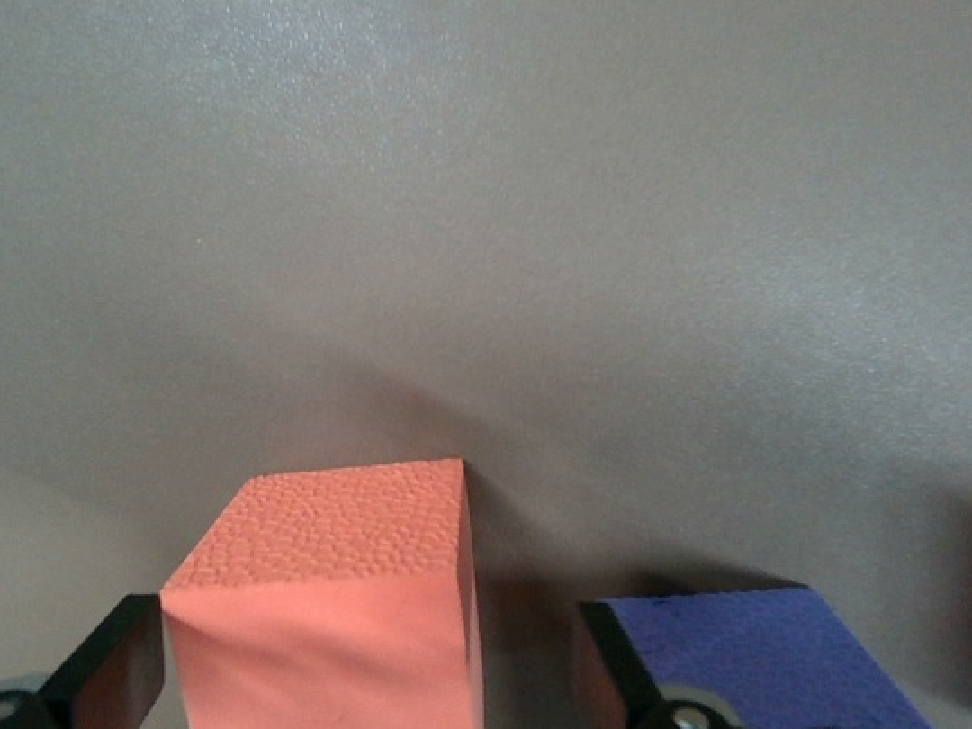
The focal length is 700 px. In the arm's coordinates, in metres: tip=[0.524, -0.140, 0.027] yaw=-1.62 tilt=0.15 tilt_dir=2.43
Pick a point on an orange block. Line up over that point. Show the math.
Orange block: pixel (321, 611)
Spot straight below the gripper: (368, 635)
Error right in the image ≈ -0.004 m
Error up in the image ≈ 0.023 m
Image right, in the arm's axes = (cos(yaw), sin(yaw)) = (cos(-1.62), sin(-1.62)) = (-0.049, -0.999)
Image up, in the arm's axes = (-sin(yaw), cos(yaw)) = (0.999, -0.049)
Move = error right × image right + error up × image up = -0.004 × (-0.049, -0.999) + 0.023 × (0.999, -0.049) = (0.023, 0.003) m
Target = tip + move = (0.524, -0.140) + (0.023, 0.003) = (0.547, -0.137) m
Distance to move = √(0.023² + 0.003²) = 0.023 m
Already lined up (within 0.02 m)? 0.023 ≥ 0.02, so no
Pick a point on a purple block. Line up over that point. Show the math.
Purple block: pixel (773, 652)
Spot straight below the gripper: (368, 635)
Error right in the image ≈ 0.097 m
Error up in the image ≈ -0.008 m
Image right, in the arm's axes = (cos(yaw), sin(yaw)) = (cos(-1.62), sin(-1.62)) = (-0.049, -0.999)
Image up, in the arm's axes = (-sin(yaw), cos(yaw)) = (0.999, -0.049)
Move = error right × image right + error up × image up = 0.097 × (-0.049, -0.999) + (-0.008) × (0.999, -0.049) = (-0.013, -0.097) m
Target = tip + move = (0.524, -0.140) + (-0.013, -0.097) = (0.511, -0.237) m
Distance to move = √((-0.013)² + (-0.097)²) = 0.098 m
Already lined up (within 0.02 m)? 0.098 ≥ 0.02, so no
